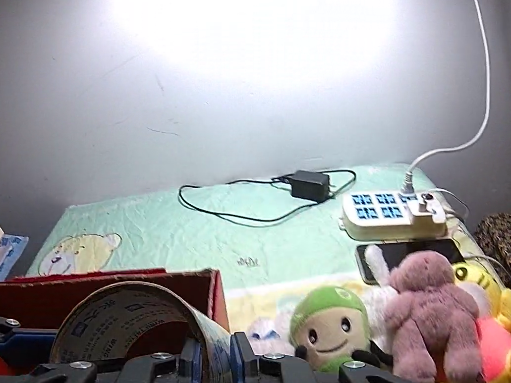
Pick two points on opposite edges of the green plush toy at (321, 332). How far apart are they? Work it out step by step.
Real size ~ 7.1 cm
Edge pixels: (289, 340), (368, 321)
Apparent size = sqrt((368 - 289)**2 + (340 - 321)**2) = 81 px
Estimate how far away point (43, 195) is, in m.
0.668
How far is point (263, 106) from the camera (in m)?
0.599
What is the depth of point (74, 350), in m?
0.133
